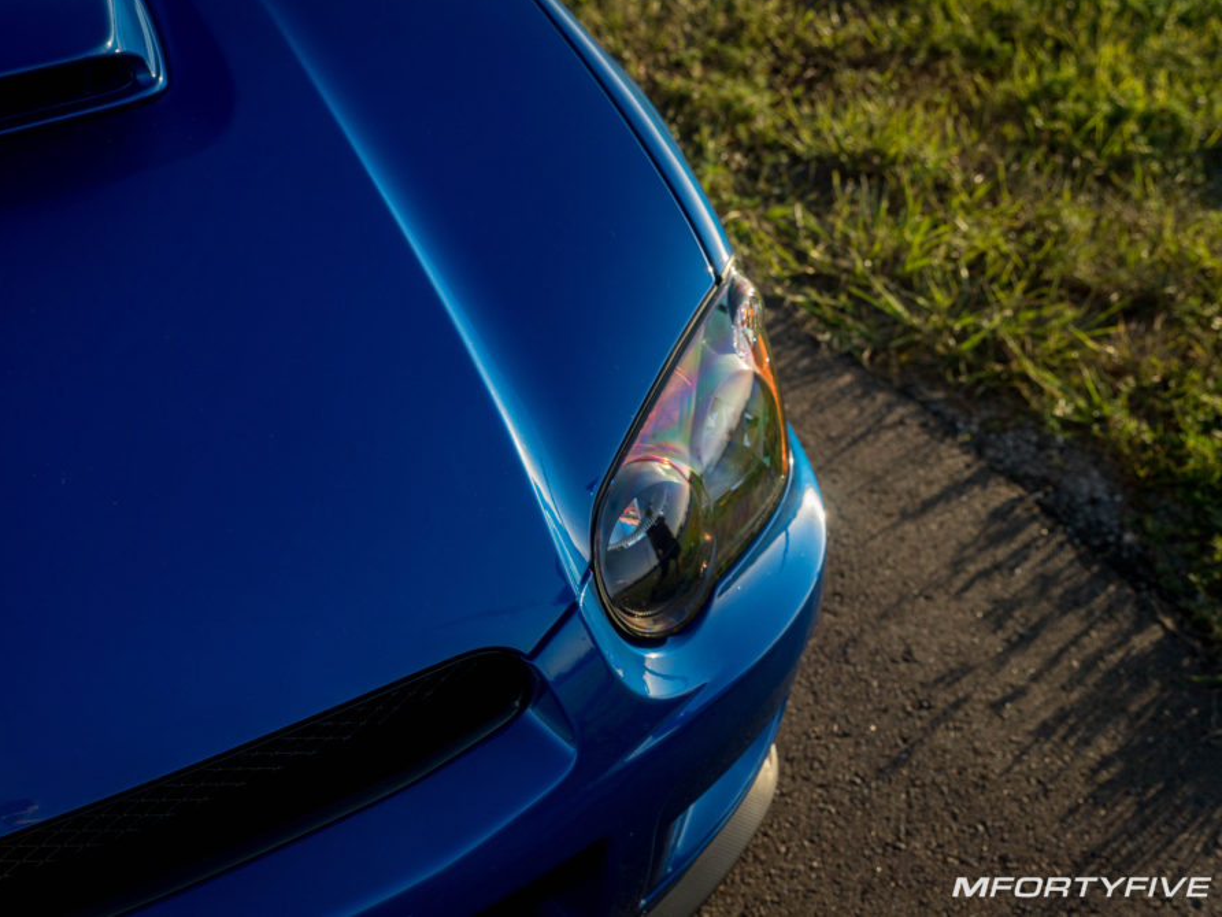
For this image, determine the depth of the clear headlight cover @ (693, 469).
Looking through the camera, the clear headlight cover @ (693, 469) is about 1.86m away.
